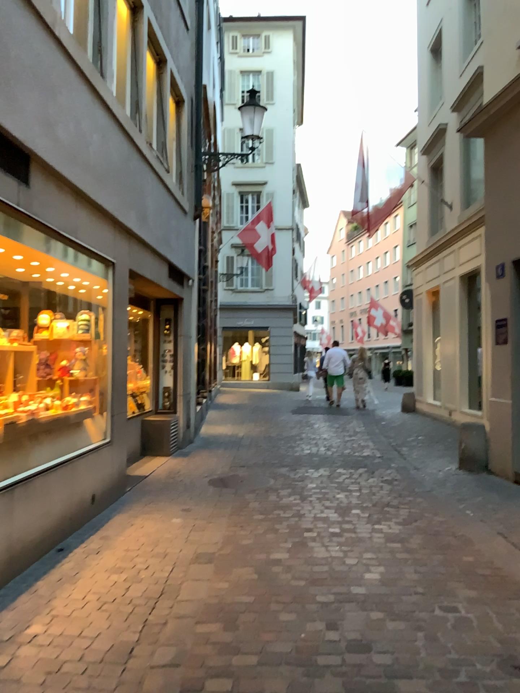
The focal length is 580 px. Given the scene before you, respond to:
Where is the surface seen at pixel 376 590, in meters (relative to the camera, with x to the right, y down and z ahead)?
(0.67, 1.43, 3.30)

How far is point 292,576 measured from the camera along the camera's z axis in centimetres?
350

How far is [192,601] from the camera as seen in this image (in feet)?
10.4

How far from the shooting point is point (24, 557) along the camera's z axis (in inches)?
142

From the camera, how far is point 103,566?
364 centimetres

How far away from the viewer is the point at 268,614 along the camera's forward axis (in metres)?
3.00

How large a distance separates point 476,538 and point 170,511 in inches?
96.2

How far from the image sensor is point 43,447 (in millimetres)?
4035

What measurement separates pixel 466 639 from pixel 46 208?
345 centimetres

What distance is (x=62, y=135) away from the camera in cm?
397

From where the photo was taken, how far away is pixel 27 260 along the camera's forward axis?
4367 millimetres

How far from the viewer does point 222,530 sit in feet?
14.5

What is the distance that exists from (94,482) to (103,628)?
2.21 metres

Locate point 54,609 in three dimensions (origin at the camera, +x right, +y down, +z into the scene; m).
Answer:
(-1.07, 1.41, 3.02)

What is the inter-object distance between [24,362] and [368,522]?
296 centimetres

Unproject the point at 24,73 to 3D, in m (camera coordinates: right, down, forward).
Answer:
(-1.38, -1.57, 3.42)
